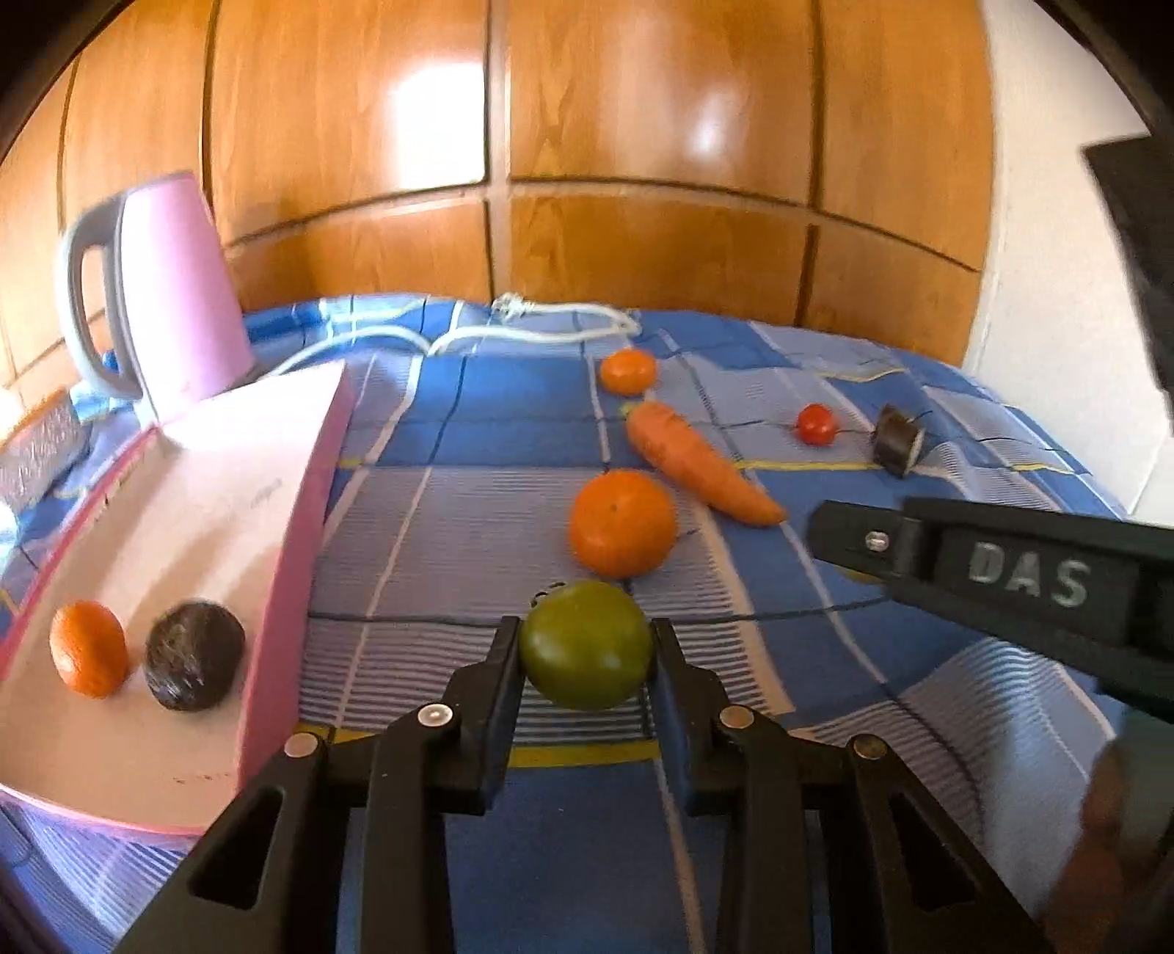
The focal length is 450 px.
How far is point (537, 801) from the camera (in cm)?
10.1
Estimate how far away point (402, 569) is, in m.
0.169
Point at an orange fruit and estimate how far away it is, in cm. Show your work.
Location: (621, 531)
Edges: (616, 469), (627, 577)
Size in the image = √((627 - 616)² + (577 - 469)²) = 109 px
Real size ≈ 4.0 cm
Distance = focal length · real size / size in the image = 450 · 4.0 / 109 = 16.5 cm
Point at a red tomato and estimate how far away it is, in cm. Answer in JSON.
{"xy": [817, 425], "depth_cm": 25.8}
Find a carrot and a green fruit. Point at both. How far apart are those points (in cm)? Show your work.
Carrot: pixel (662, 435), depth ≈ 22.5 cm
Green fruit: pixel (585, 637), depth ≈ 10.0 cm
Difference across the image ≈ 7.8 cm
Depth difference = 22.5 - 10.0 = 12.5 cm
Distance = √(difference across the image² + depth difference²) = √(7.8² + 12.5²) = 14.7 cm
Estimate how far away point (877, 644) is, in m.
0.140
